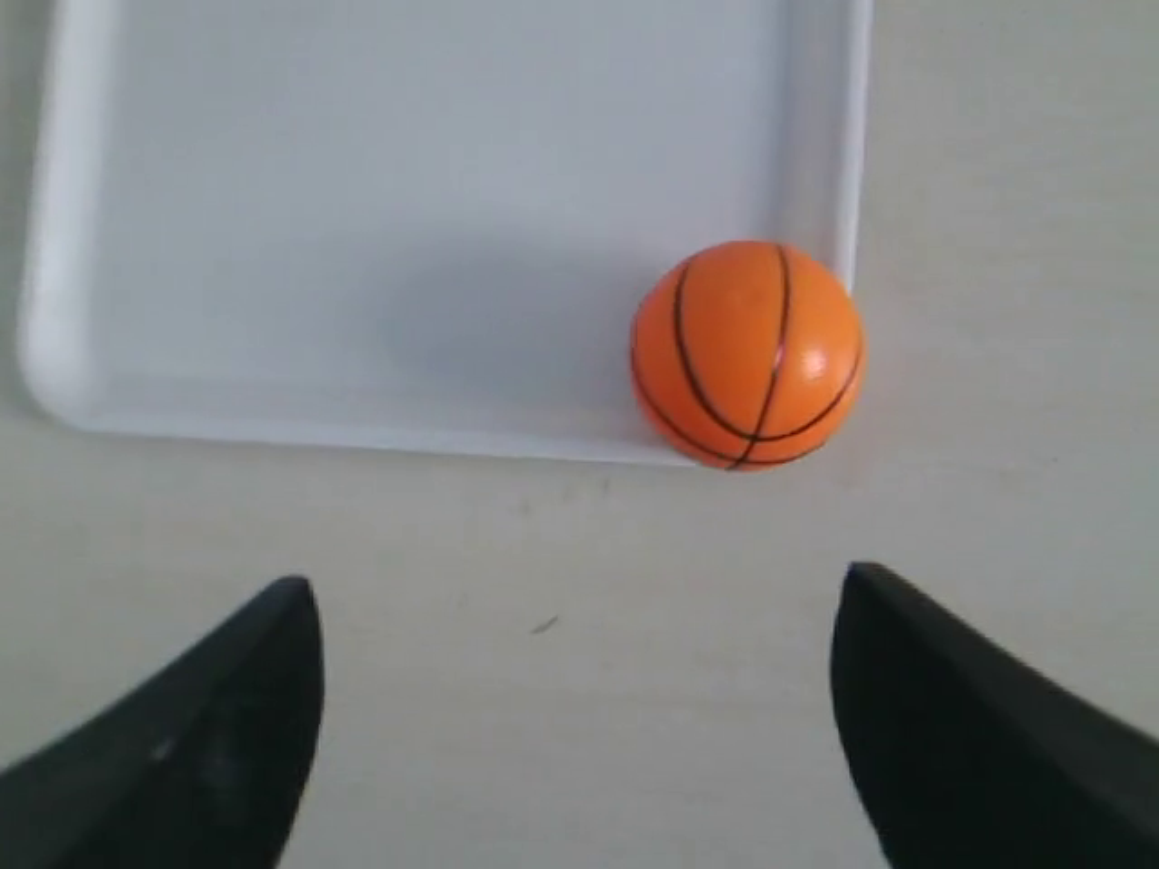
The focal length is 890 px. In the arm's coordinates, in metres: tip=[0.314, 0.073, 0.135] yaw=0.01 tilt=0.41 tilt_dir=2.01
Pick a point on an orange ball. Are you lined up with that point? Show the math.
Orange ball: pixel (745, 357)
Where the gripper would land: (660, 517)
Gap right in the image ~ 0.022 m
Gap up in the image ~ 0.045 m
Image right, in the arm's axes = (cos(yaw), sin(yaw)) = (cos(0.01), sin(0.01)) = (1.000, 0.010)
Image up, in the arm's axes = (-sin(yaw), cos(yaw)) = (-0.010, 1.000)
Move = gap right * image right + gap up * image up = 0.022 * (1.000, 0.010) + 0.045 * (-0.010, 1.000) = (0.022, 0.045) m
New position = tip + move = (0.314, 0.073) + (0.022, 0.045) = (0.336, 0.118) m
Length of the move = sqrt(0.022**2 + 0.045**2) = 0.050 m
Lined up (within 0.02 m)? 0.050 >= 0.02, so no
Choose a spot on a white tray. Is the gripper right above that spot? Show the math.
White tray: pixel (364, 218)
Where the gripper would land: (660, 517)
Gap right in the image ~ -0.097 m
Gap up in the image ~ 0.092 m
Image right, in the arm's axes = (cos(yaw), sin(yaw)) = (cos(0.01), sin(0.01)) = (1.000, 0.010)
Image up, in the arm's axes = (-sin(yaw), cos(yaw)) = (-0.010, 1.000)
Move = gap right * image right + gap up * image up = -0.097 * (1.000, 0.010) + 0.092 * (-0.010, 1.000) = (-0.098, 0.091) m
New position = tip + move = (0.314, 0.073) + (-0.098, 0.091) = (0.216, 0.164) m
Length of the move = sqrt((-0.098)**2 + 0.091**2) = 0.134 m
Lined up (within 0.02 m)? 0.134 >= 0.02, so no
